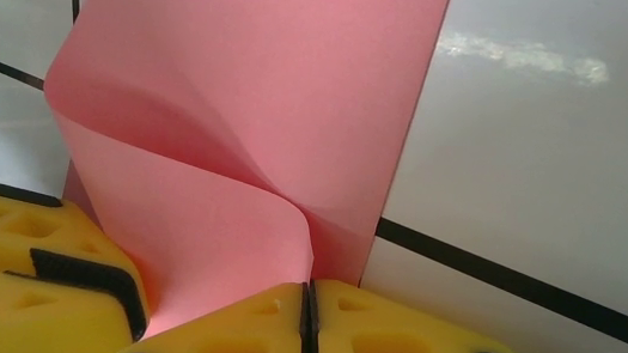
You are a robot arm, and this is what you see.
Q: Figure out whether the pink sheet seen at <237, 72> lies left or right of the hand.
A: left
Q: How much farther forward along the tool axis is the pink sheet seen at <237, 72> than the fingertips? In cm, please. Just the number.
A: 2.7
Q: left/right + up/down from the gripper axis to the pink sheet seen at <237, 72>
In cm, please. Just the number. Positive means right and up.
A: -1.5, 3.9
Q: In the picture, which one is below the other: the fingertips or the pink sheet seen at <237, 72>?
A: the fingertips
